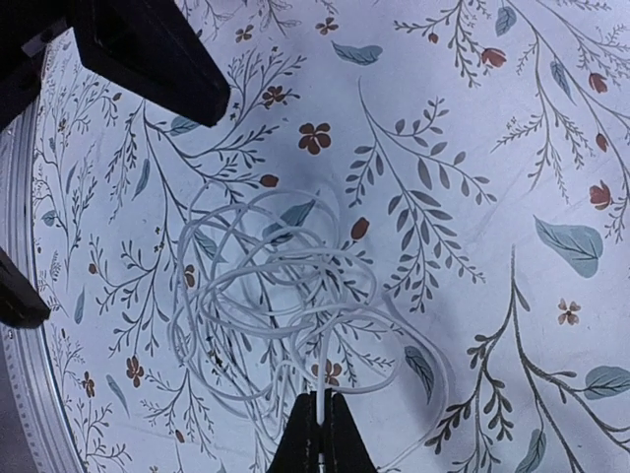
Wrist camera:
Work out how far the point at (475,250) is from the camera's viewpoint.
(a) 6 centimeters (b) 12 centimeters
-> (b)
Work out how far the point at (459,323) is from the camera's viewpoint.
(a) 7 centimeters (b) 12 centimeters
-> (b)
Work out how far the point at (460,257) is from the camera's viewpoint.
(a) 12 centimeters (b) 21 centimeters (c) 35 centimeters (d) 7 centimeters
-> (a)
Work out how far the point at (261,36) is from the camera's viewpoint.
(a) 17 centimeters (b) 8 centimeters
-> (a)
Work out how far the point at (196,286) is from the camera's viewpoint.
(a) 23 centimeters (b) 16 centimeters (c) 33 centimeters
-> (b)
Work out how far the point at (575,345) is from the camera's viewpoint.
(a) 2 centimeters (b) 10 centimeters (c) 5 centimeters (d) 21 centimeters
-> (b)
